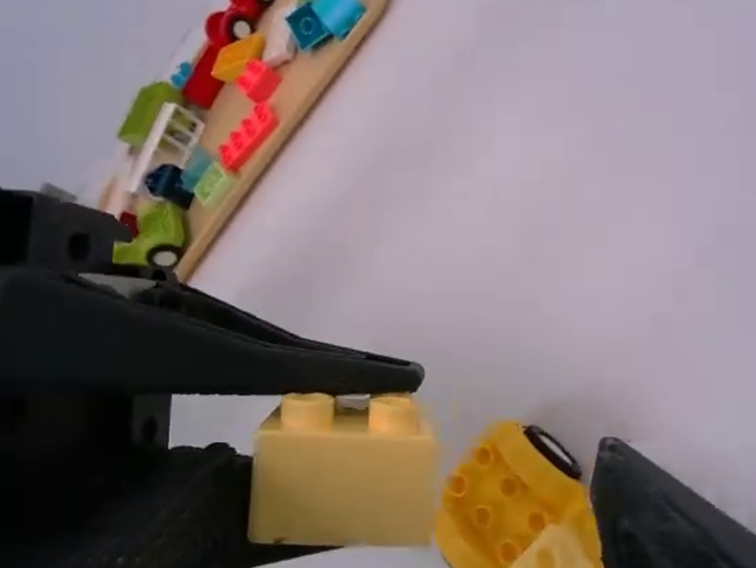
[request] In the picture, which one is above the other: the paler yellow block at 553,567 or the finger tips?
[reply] The finger tips
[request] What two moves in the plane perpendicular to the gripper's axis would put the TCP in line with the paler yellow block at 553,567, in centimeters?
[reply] 4.5 cm to the right / 8.7 cm down
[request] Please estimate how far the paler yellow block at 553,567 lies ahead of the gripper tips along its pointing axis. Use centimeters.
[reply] Roughly 4.3 cm
